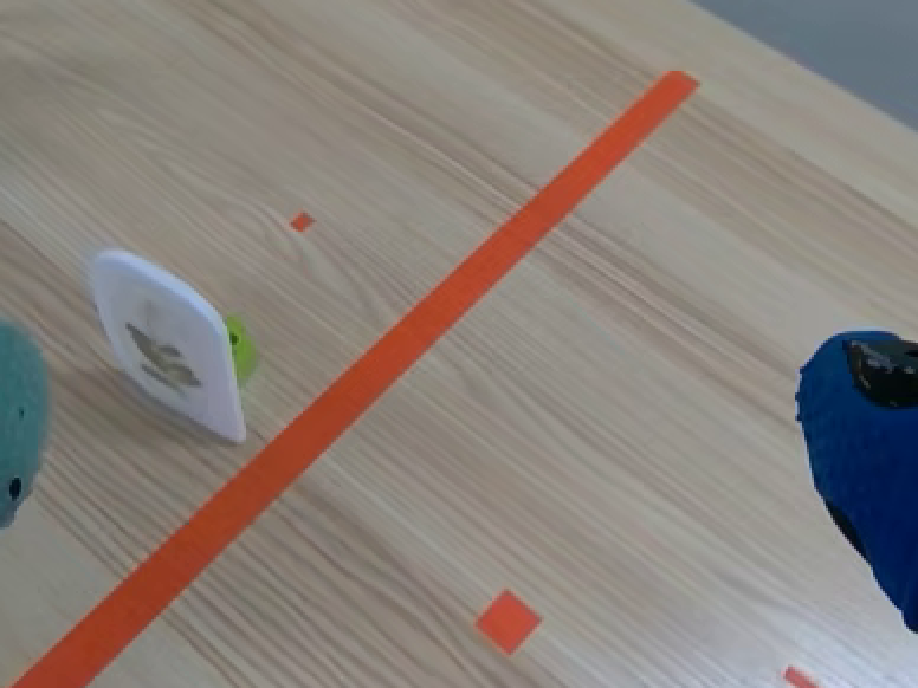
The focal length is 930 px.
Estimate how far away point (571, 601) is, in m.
0.374
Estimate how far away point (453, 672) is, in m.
0.353
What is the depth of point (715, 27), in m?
0.580
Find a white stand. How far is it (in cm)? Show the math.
Position in the image: (169, 336)
Edges: (93, 265), (242, 413)
Apparent span = √((242 − 93)² + (413 − 265)²) = 210 px
Physical span ≈ 8.0 cm
Depth = focal length × physical span / apparent span = 930 × 8.0 / 210 = 35.4 cm
